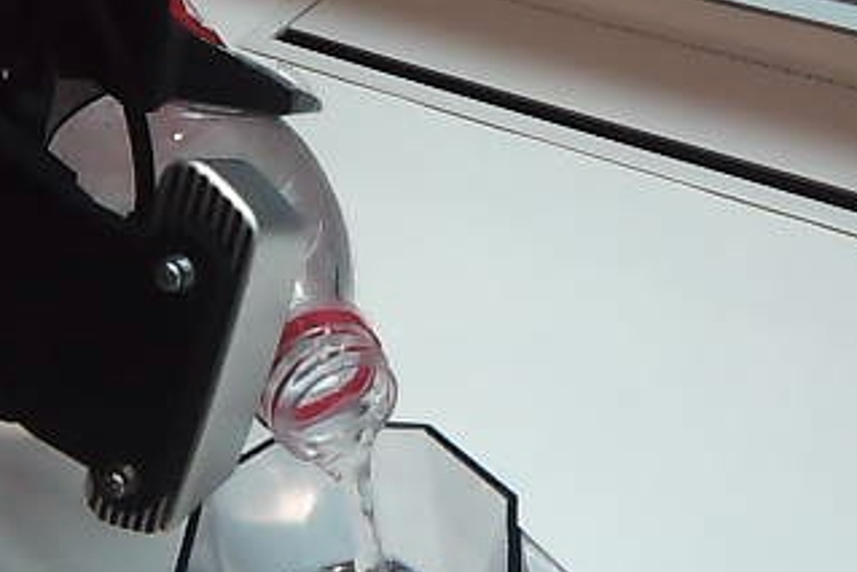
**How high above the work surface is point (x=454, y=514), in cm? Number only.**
8.5

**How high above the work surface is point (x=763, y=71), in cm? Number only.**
0.0

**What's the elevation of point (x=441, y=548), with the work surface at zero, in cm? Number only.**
6.9

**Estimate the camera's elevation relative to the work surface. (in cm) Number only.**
31.8

